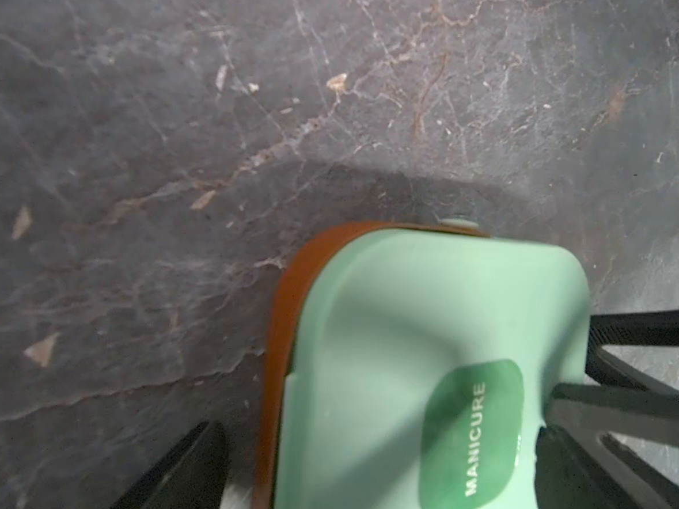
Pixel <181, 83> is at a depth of 90 millimeters.
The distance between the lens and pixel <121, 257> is 90 millimeters.
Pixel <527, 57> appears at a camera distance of 142 millimeters.
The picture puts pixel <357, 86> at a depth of 110 millimeters.
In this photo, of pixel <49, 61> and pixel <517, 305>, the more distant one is pixel <517, 305>.
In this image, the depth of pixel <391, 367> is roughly 91 millimeters.
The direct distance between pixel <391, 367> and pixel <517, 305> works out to 44 millimeters.
